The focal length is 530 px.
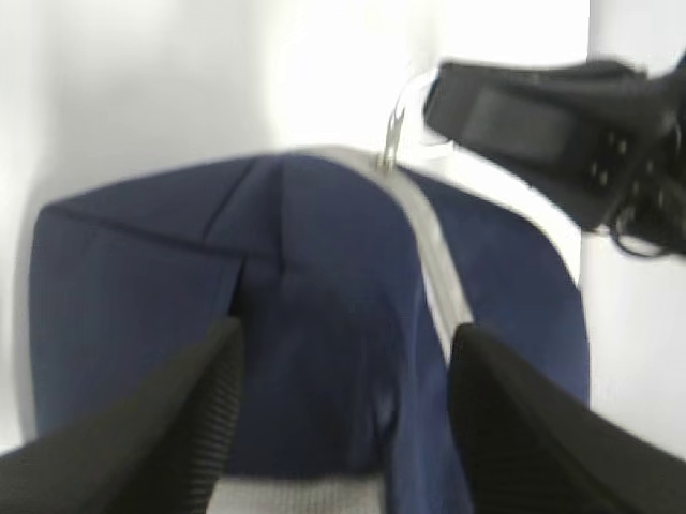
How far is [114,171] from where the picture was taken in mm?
281

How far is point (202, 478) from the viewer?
91 millimetres

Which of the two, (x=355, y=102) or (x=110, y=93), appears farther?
(x=355, y=102)

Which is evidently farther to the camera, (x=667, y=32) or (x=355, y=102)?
(x=667, y=32)

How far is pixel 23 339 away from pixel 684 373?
0.77m

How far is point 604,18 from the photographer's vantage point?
2.362 ft

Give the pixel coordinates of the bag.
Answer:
[321, 268]

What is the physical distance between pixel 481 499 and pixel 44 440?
0.07 metres

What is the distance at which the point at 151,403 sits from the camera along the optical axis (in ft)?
0.26

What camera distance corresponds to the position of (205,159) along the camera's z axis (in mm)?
320

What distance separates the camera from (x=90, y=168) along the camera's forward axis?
27.0cm

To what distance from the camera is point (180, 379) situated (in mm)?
87

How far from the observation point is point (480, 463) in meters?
0.10

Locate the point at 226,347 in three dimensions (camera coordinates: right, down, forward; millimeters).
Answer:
(-22, 21, 101)

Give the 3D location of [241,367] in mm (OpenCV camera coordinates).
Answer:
(-22, 28, 117)

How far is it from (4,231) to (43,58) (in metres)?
0.08

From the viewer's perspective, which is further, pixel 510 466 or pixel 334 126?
pixel 334 126

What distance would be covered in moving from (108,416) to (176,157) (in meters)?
0.25
